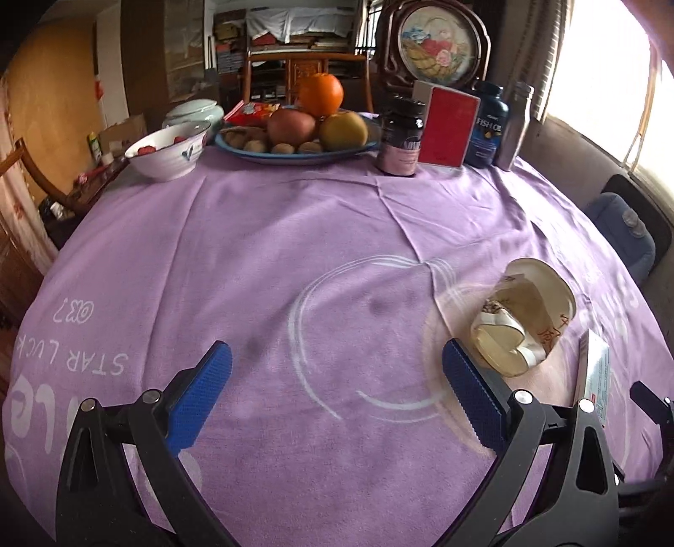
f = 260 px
distance from camera to the surface at (551, 337) (millimeters): 143
lens-to-surface at (270, 188) distance (millimeters): 302
proximity winner the surface at (375, 290) vs the surface at (370, 232): surface at (375, 290)
camera proximity the surface at (172, 77) vs the surface at (238, 372): surface at (238, 372)
